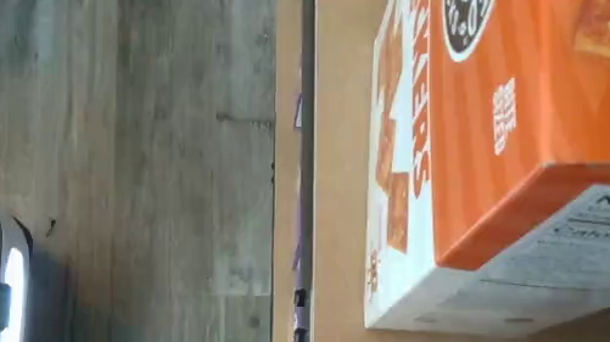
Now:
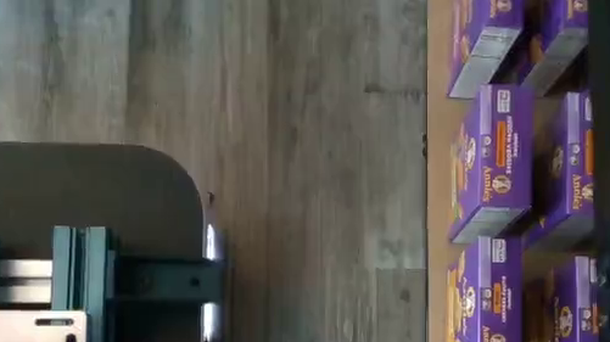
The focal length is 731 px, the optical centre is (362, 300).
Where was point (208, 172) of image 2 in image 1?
[51, 196]
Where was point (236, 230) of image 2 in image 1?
[79, 257]
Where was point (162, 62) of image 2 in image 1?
[5, 86]
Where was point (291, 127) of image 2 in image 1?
[140, 152]
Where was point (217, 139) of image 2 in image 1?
[61, 163]
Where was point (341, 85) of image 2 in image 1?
[192, 112]
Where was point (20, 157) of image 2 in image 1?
out of view
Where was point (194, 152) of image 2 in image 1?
[36, 176]
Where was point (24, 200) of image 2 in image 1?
out of view
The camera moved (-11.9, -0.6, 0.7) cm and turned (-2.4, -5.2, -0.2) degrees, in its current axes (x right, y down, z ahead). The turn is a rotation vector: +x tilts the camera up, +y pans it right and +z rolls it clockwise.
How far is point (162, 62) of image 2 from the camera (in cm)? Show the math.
In image 1: (5, 86)
Lens distortion: small
Corrected for the turn = (5, 86) rotated by (2.4, 5.2, 0.2) degrees = (81, 60)
Shift in x = 81 - 162 = -81 px
Pixels from centre = 81 - 362 = -281 px
Depth = (focal length * move right - pixels from centre * move ahead) / shift = (731 * (-11.9) - (-281) * 0.7) / (-81) = (-8698.9 - (-196.7)) / (-81) = -8502.2 / (-81) = 105.0 cm
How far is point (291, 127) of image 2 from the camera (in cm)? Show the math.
In image 1: (140, 152)
Lens distortion: small
Corrected for the turn = (140, 152) rotated by (2.4, 5.2, 0.2) degrees = (210, 123)
Shift in x = 210 - 291 = -81 px
Pixels from centre = 210 - 362 = -152 px
Depth = (focal length * move right - pixels from centre * move ahead) / shift = (731 * (-11.9) - (-152) * 0.7) / (-81) = (-8698.9 - (-106.4)) / (-81) = -8592.5 / (-81) = 106.1 cm
